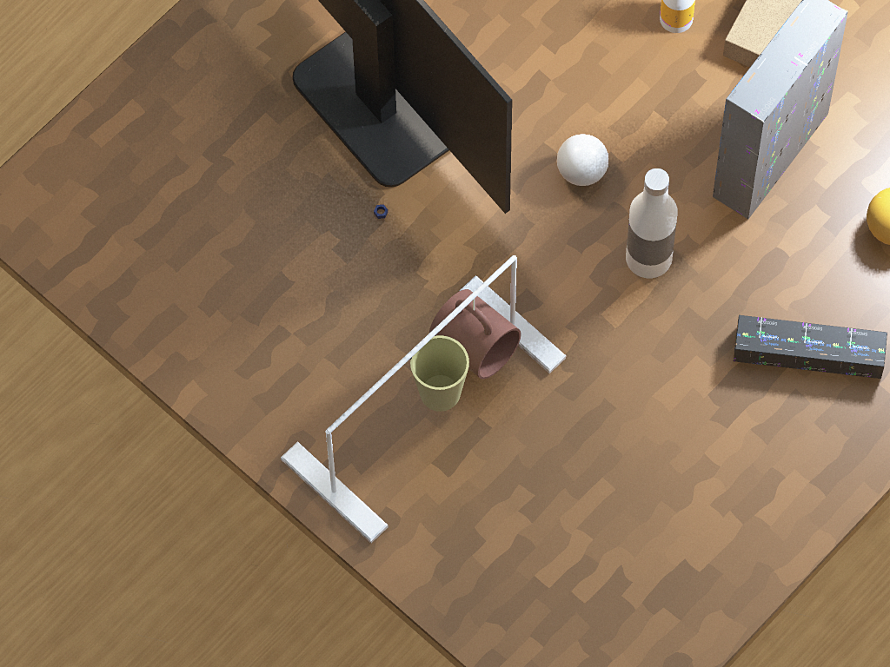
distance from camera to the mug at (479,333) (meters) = 4.64
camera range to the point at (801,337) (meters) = 4.74
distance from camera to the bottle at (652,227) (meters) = 4.68
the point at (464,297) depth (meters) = 4.67
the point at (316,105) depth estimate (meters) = 4.91
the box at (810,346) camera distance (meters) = 4.73
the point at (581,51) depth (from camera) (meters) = 4.94
